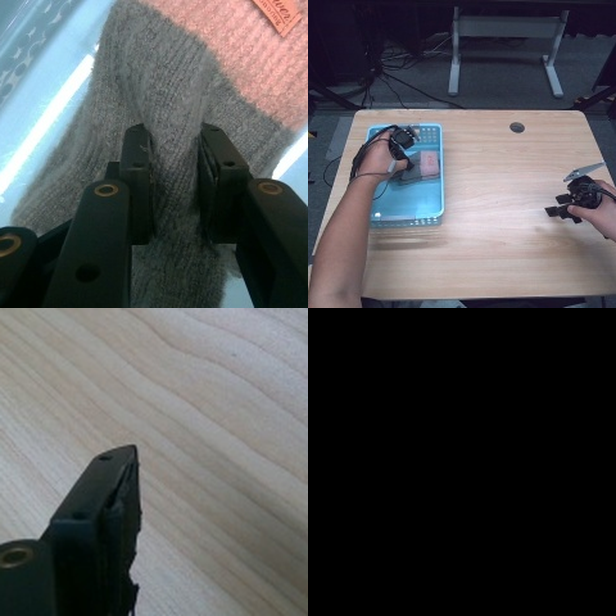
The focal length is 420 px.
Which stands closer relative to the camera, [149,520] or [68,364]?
[149,520]

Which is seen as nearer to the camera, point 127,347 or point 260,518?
point 260,518

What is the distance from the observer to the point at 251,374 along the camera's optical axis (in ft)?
0.493

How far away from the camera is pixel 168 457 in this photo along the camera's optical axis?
0.152 meters

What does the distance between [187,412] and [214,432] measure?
1.3cm

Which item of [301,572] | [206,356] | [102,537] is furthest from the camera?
[206,356]

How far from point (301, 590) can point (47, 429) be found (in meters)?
0.109

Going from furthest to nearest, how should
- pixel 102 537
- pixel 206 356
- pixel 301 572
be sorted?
pixel 206 356, pixel 301 572, pixel 102 537

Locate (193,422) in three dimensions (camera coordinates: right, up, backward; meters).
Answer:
(0.015, 0.014, -0.152)

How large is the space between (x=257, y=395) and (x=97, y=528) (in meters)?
0.096

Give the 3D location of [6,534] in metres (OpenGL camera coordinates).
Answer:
(-0.053, -0.026, -0.162)

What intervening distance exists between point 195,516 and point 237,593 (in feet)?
0.095

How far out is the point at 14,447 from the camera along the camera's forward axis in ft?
0.554

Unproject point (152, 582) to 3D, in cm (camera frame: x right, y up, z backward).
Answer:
(0.0, -4.1, -14.4)

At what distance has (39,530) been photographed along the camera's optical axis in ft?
0.521

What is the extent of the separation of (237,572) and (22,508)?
8.2 centimetres

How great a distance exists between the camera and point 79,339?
17.2 cm

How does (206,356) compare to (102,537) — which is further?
(206,356)

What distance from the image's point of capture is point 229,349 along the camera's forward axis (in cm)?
15.4

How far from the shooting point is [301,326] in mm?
149

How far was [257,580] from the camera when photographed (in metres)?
0.136

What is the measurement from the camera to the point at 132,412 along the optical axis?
0.159 meters

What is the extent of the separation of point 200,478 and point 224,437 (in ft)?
0.055
